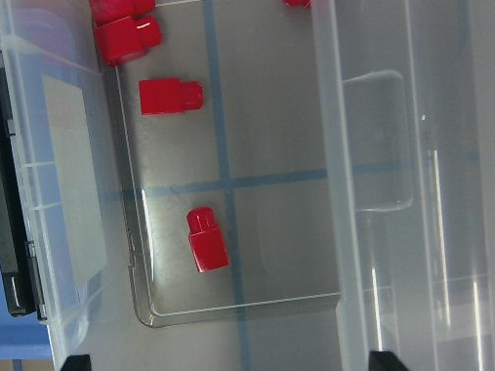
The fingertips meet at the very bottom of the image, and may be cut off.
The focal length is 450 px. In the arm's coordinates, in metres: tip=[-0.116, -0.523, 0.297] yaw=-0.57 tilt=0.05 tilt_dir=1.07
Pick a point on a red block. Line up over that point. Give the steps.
Red block: pixel (207, 244)
Going straight down, the gripper lands at: (209, 244)
Gap right in the picture ≈ -0.001 m
Gap up in the picture ≈ 0.000 m
Picture right, in the arm's axes = (cos(yaw), sin(yaw)) = (cos(-0.57), sin(-0.57)) = (0.842, -0.540)
Picture up, in the arm's axes = (-sin(yaw), cos(yaw)) = (0.540, 0.842)
Move = gap right · picture right + gap up · picture up = -0.001 · (0.842, -0.540) + 0.000 · (0.540, 0.842) = (-0.001, 0.001) m
New position = tip + move = (-0.116, -0.523) + (-0.001, 0.001) = (-0.117, -0.522) m
Distance to move = √((-0.001)² + 0.001²) = 0.001 m
Lined up already (within 0.02 m)? 0.001 < 0.02, so yes
